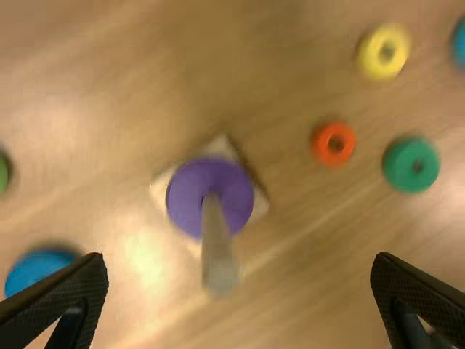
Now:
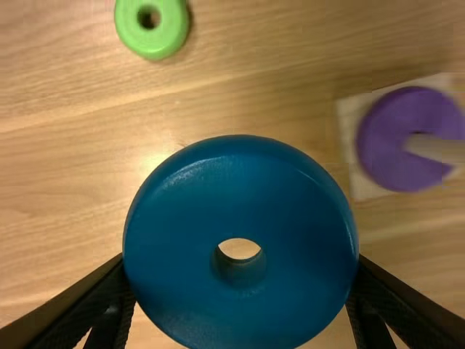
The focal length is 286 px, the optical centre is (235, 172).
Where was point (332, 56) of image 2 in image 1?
[136, 150]
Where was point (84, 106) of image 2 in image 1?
out of view
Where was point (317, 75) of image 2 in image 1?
[130, 168]
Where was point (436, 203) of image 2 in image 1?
[274, 231]
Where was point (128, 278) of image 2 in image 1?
on the gripper
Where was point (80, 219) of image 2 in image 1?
out of view
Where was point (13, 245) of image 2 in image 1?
out of view
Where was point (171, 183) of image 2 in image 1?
moved
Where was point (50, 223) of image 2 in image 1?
out of view
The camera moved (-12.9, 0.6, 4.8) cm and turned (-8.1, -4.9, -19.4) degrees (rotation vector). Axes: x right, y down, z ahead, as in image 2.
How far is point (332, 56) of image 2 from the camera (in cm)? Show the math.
In image 1: (136, 150)
Lens distortion: small
Corrected for the turn = (136, 150) rotated by (8.1, 4.9, 19.4) degrees = (180, 82)
Shift in x = 180 - 332 = -152 px
Pixels from centre = 180 - 235 = -55 px
Depth = (focal length · move right - pixels from centre · move ahead) / shift = (286 · (-12.9) - (-55) · 4.8) / (-152) = (-3689.4 - (-264)) / (-152) = -3425.4 / (-152) = 22.5 cm
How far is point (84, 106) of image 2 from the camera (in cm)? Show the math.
In image 1: out of view, so can't triangulate
Depth ≈ 23.4 cm
